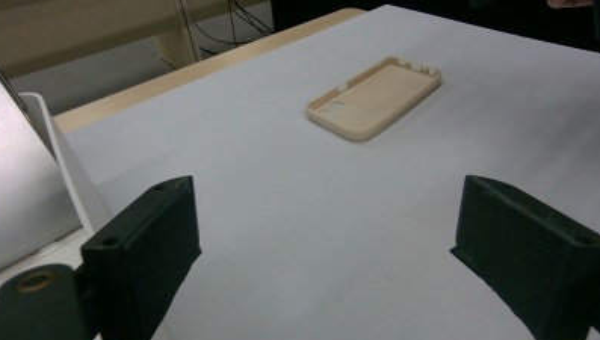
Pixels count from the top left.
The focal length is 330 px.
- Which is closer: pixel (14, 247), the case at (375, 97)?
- Pixel (14, 247).
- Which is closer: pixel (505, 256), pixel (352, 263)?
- Pixel (505, 256).
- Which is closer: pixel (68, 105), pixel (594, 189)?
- Pixel (594, 189).
